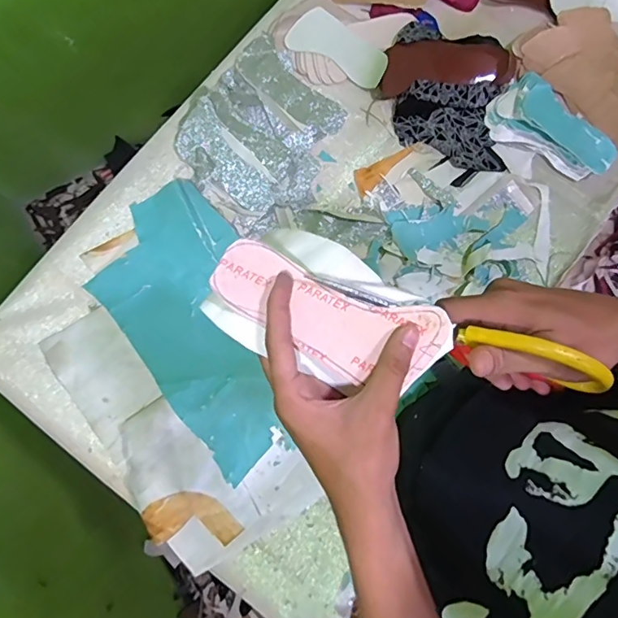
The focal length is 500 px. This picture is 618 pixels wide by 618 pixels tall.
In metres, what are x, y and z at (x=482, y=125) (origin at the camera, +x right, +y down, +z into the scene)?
(0.261, -0.276, 0.702)

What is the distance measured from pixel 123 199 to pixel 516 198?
1.889 ft

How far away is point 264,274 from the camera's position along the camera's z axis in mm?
355

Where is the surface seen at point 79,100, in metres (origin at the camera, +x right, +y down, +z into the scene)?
(-0.617, -0.569, 1.360)

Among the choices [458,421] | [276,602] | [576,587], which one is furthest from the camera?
[276,602]

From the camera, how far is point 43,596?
2.948ft

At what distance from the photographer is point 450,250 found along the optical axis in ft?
2.292

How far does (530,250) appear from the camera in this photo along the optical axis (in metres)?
0.693

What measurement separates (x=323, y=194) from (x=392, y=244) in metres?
0.126

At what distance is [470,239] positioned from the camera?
713 mm

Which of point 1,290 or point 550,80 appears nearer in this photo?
point 550,80

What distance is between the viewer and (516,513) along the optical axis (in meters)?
0.310

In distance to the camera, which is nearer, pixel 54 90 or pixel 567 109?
pixel 567 109

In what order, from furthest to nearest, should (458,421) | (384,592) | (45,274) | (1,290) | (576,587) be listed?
(1,290) → (45,274) → (458,421) → (384,592) → (576,587)

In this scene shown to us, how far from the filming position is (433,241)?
694mm

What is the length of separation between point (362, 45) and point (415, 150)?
175 mm

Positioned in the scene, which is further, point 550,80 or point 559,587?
point 550,80

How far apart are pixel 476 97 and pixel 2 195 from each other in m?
1.319

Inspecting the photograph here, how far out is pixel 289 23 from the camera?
28.51 inches

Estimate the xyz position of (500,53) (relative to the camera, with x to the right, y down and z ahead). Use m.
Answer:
(0.288, -0.385, 0.690)

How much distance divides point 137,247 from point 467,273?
1.530 feet

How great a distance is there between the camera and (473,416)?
39.5 centimetres

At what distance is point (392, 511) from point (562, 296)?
0.603ft
